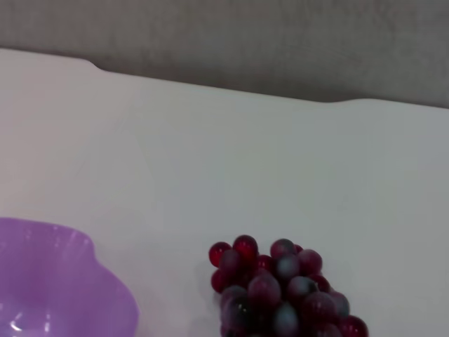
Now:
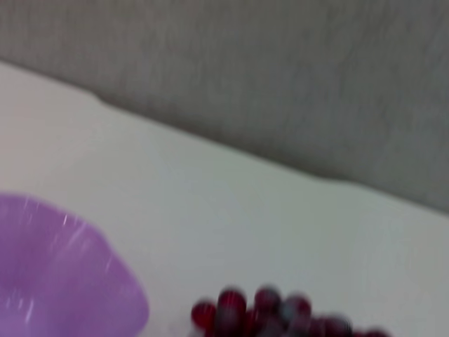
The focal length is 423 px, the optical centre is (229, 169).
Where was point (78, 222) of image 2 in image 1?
[70, 233]
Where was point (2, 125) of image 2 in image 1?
[9, 123]
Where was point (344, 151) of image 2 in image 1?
[349, 68]
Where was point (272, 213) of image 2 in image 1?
[276, 158]
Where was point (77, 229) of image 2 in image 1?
[70, 239]
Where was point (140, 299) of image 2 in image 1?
[129, 302]
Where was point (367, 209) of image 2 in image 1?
[379, 127]
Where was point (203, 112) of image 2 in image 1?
[197, 57]
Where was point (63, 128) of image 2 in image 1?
[65, 110]
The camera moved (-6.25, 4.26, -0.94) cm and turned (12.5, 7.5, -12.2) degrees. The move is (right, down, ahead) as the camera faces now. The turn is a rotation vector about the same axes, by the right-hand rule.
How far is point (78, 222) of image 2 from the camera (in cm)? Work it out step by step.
In image 1: (70, 233)
Lens distortion: small
Corrected for the turn = (70, 233) rotated by (-12.5, -7.5, 12.2) degrees = (-29, 292)
Parallax in x = -29 - 78 = -107 px
Pixels from centre = -29 - 229 = -258 px
Depth = (focal length * move right - pixels from centre * move ahead) / parallax = (423 * (-6.25) - (-258) * (-0.94)) / (-107) = (-2643.75 - 242.52) / (-107) = -2886.27 / (-107) = 27.0 cm
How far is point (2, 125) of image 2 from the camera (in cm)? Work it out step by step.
In image 1: (9, 123)
Lens distortion: small
Corrected for the turn = (9, 123) rotated by (-12.5, -7.5, 12.2) degrees = (-57, 160)
Parallax in x = -57 - 2 = -59 px
Pixels from centre = -57 - 229 = -286 px
Depth = (focal length * move right - pixels from centre * move ahead) / parallax = (423 * (-6.25) - (-286) * (-0.94)) / (-59) = (-2643.75 - 268.84) / (-59) = -2912.59 / (-59) = 49.4 cm
